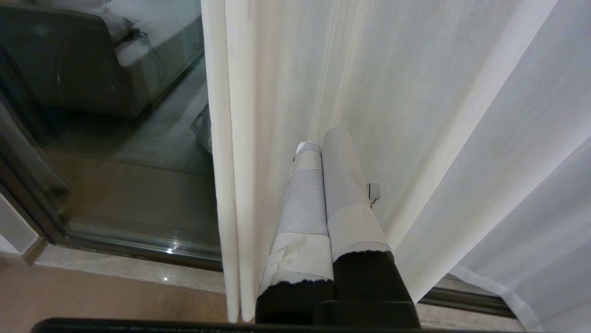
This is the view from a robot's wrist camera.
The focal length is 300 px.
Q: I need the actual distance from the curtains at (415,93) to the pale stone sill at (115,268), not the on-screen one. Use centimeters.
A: Straight line: 123.3 centimeters.
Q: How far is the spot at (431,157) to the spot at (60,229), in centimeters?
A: The distance is about 133.8 centimeters.
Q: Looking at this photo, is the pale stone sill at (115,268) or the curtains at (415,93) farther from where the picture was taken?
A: The pale stone sill lies farther out.
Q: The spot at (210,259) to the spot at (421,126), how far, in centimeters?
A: Straight line: 94.3 centimeters.
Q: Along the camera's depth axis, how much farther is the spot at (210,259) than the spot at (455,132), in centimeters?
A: About 66.3 centimeters.
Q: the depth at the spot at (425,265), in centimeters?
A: Estimated at 82.8 centimeters.
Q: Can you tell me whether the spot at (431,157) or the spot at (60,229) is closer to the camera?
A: The spot at (431,157) sits closer.
